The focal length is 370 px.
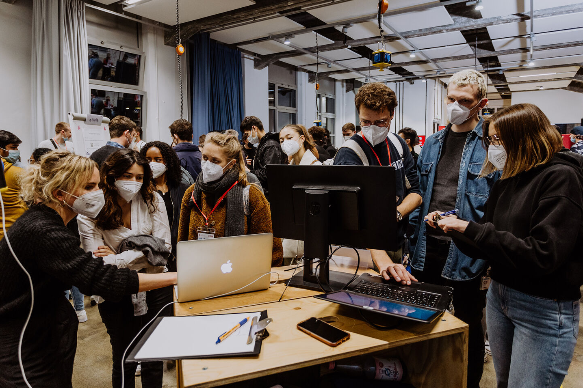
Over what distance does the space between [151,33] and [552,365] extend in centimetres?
619

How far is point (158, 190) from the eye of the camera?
2362 mm

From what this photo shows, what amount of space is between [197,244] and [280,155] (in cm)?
210

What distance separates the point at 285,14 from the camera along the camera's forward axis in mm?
5074

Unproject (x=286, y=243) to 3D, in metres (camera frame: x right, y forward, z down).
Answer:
(-0.03, 2.29, 0.31)

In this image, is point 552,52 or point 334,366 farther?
point 552,52

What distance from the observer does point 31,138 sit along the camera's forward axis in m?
4.68

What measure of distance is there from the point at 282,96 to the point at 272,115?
66 cm

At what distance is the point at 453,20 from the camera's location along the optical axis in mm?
5772

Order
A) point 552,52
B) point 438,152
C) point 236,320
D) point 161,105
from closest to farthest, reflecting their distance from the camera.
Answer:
point 236,320 < point 438,152 < point 161,105 < point 552,52

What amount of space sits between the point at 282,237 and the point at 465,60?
8534 mm

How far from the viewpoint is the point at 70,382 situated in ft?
5.04

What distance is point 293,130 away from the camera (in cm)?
302

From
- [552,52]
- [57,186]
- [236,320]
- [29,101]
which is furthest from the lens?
[552,52]

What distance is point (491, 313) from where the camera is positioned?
1.43m

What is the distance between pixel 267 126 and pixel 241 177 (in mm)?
6033

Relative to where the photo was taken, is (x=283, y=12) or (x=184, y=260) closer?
(x=184, y=260)

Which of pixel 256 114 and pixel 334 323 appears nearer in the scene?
pixel 334 323

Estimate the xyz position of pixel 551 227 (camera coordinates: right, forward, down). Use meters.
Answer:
(0.81, 1.15, 0.10)

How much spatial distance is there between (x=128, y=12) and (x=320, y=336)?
5.66 m

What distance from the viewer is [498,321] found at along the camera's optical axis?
140 centimetres

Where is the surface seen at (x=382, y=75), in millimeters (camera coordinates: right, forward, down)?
(2527, 10194, -3285)

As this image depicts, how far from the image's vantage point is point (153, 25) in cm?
543
